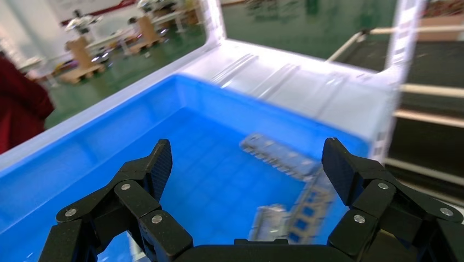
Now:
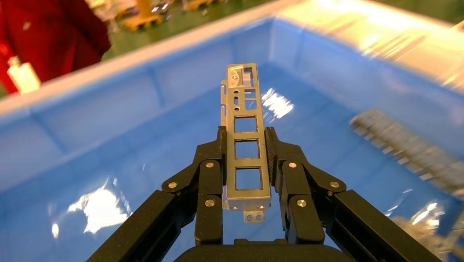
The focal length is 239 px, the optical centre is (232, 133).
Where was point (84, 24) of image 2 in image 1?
[19, 92]
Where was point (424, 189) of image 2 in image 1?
[290, 182]
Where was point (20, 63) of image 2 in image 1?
out of view
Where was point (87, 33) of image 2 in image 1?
[23, 99]
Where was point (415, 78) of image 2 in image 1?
[268, 108]
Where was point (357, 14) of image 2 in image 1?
[253, 54]
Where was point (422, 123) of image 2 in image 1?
[282, 137]
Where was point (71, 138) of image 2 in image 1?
[17, 206]
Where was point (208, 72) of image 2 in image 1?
[132, 127]
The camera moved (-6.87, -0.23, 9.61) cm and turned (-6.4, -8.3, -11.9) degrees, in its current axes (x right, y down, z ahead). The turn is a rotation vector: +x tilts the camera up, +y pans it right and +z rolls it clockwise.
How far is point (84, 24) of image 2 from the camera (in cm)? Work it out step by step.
In image 1: (19, 92)
Lens distortion: small
Corrected for the turn = (19, 92) rotated by (6.4, 8.3, 11.9) degrees = (83, 33)
Parallax in y = 33 − 24 = 9 px, too small to triangulate
Estimated depth ≈ 96.9 cm
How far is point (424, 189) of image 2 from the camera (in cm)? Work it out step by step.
In image 1: (290, 182)
Lens distortion: small
Corrected for the turn = (290, 182) rotated by (6.4, 8.3, 11.9) degrees = (317, 171)
Parallax in x = 317 − 424 = -107 px
Pixels from centre = 317 − 232 = 85 px
Depth = (focal length × move right − pixels from centre × move ahead) / parallax = (239 × (-6.87) − 85 × 9.61) / (-107) = (-1641.93 − 816.85) / (-107) = -2458.78 / (-107) = 23.0 cm
